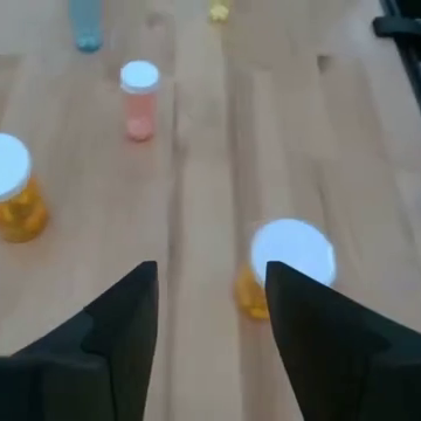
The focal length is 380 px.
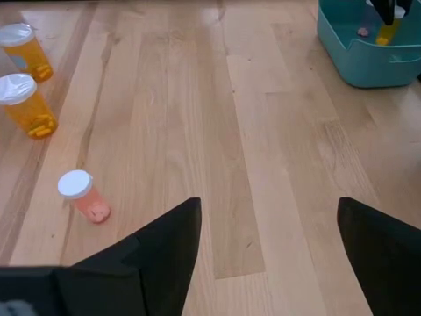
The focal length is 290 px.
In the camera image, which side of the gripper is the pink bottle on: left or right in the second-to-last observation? left
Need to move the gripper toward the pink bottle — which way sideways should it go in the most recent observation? left
